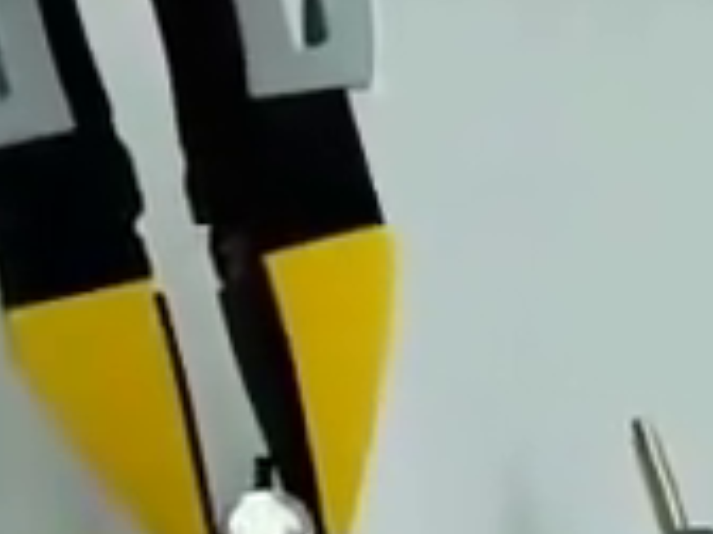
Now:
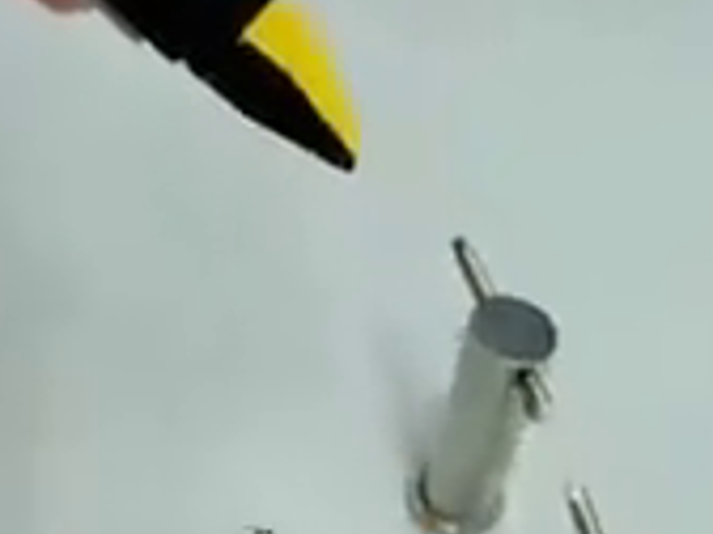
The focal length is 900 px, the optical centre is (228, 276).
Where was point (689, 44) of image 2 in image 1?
out of view
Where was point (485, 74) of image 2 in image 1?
[639, 98]
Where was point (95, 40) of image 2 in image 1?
hidden
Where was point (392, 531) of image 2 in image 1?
out of view
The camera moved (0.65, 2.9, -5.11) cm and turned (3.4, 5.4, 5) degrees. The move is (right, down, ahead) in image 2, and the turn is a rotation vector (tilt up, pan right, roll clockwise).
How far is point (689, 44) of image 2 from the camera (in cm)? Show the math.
In image 1: out of view, so can't triangulate
Depth ≈ 41.6 cm
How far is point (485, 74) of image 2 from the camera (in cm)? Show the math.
In image 1: (639, 98)
Lens distortion: too large to triangulate
Depth ≈ 38.2 cm
